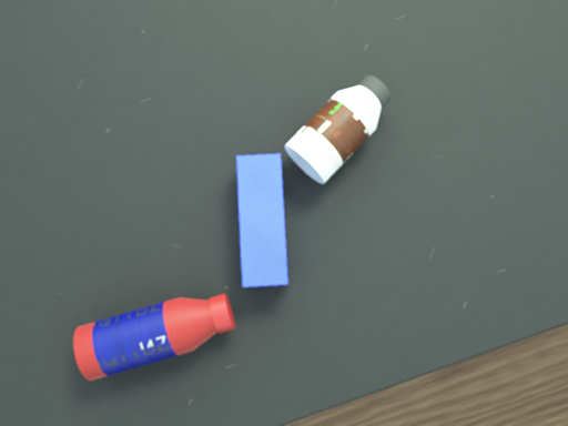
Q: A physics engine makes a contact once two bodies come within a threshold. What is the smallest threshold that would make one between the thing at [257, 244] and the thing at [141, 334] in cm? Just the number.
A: 1.6
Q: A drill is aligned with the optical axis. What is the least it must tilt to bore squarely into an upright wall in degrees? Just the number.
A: 82
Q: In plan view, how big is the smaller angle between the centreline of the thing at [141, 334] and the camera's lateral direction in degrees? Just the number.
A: 16
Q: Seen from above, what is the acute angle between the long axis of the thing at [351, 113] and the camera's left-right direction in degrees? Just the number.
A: 46
